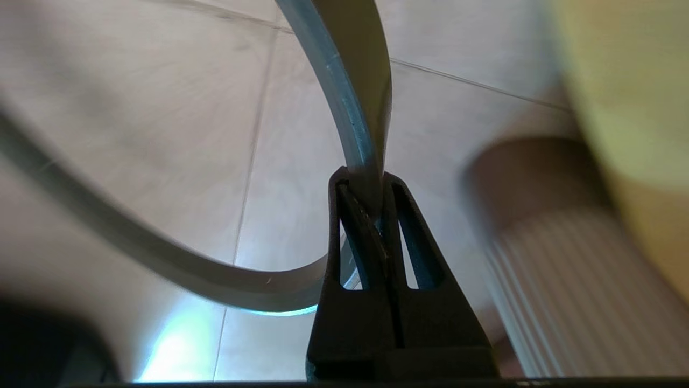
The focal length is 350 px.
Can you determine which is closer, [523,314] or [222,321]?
[523,314]

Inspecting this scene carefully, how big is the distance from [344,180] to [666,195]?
0.691 ft

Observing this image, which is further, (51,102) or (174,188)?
(174,188)

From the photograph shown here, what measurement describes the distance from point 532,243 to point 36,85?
1.244ft

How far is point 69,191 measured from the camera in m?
0.214

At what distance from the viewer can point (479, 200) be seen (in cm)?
32.4

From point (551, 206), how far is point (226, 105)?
0.267 m

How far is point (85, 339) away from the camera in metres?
0.485

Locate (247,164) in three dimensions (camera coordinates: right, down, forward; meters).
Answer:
(-0.093, -0.029, 0.322)

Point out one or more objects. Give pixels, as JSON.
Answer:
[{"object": "hoop", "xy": [350, 97]}]

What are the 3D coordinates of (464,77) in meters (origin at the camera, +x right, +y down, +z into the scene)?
(0.095, -0.095, 0.282)

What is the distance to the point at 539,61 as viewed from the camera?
278 millimetres

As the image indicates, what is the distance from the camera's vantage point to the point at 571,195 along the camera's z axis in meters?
0.271

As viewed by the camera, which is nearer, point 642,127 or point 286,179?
point 642,127

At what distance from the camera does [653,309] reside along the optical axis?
0.207 m

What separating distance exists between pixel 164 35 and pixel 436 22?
187 millimetres

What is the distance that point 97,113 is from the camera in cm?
26.5

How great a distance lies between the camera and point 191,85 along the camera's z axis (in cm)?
25.8
